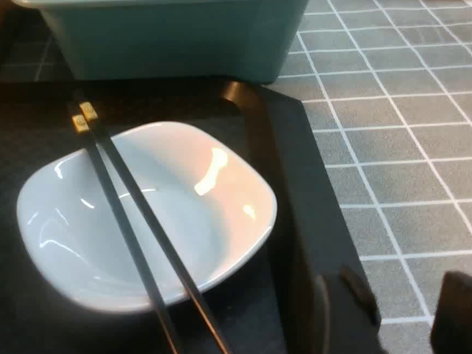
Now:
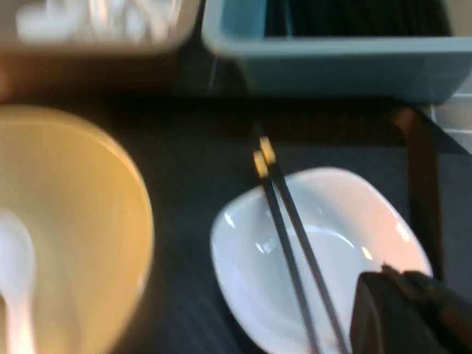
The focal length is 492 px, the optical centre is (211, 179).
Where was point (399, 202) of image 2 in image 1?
hidden
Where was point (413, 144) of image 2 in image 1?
[248, 110]
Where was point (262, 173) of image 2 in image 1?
[81, 128]
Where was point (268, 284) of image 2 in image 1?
[95, 247]
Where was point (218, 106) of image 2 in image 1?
[38, 94]
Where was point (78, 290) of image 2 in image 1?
out of view
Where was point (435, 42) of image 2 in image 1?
out of view
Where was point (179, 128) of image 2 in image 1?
out of view
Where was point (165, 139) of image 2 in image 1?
out of view
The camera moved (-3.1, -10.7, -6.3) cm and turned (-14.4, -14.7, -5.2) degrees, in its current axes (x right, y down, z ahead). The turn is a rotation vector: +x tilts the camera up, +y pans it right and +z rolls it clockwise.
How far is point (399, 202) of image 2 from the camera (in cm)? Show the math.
Same point in image 1: hidden, so can't triangulate
Depth ≈ 37.0 cm
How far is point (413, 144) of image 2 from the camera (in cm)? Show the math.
Same point in image 1: (248, 110)
Lens distortion: small
Corrected for the turn = (248, 110) rotated by (14.4, 14.7, 5.2) degrees = (402, -22)
Disparity in y = -22 − 144 = -166 px
Pixels from centre = -22 − 179 = -201 px
Depth = (focal length × move down − pixels from centre × move ahead) ÷ disparity = (492 × (-10.7) − (-201) × (-6.3)) ÷ (-166) = (-5264.4 − 1266.3) ÷ (-166) = -6530.7 ÷ (-166) = 39.3 cm
